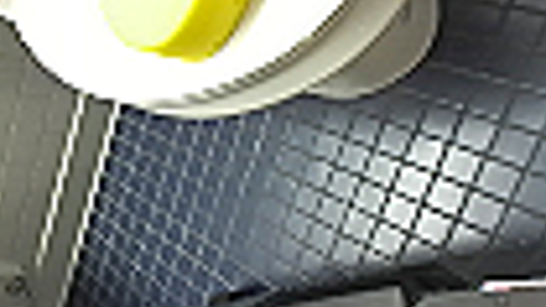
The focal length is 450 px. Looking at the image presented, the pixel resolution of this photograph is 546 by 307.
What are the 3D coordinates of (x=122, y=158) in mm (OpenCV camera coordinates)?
(-379, 13, 1104)

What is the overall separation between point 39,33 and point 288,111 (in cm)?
45.5

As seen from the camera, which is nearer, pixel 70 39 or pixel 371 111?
pixel 70 39

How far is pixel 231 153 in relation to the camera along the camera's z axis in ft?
3.050

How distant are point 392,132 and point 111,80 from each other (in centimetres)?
46.9

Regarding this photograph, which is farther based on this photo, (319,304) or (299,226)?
(299,226)

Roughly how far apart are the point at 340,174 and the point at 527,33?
0.339 m

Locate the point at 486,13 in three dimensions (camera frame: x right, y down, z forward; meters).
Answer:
(0.305, -0.204, 0.690)

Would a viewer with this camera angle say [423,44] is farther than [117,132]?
No

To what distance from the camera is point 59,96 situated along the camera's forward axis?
0.965 metres

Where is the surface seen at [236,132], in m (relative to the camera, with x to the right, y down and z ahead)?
(-0.076, -0.043, 0.923)

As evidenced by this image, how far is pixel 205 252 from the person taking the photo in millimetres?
967

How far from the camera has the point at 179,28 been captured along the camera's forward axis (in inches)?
12.92

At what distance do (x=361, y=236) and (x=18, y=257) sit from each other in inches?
31.07

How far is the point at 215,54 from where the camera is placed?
0.380 metres

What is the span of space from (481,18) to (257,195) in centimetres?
47.9

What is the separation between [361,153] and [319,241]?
17.5 cm

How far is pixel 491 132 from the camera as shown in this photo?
0.689m

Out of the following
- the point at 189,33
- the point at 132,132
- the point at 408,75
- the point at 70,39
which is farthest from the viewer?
the point at 132,132

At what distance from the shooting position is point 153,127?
1050 mm

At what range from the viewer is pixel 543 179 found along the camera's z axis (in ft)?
2.161

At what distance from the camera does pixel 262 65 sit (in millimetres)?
360

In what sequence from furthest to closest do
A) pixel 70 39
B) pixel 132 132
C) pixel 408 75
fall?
pixel 132 132, pixel 408 75, pixel 70 39
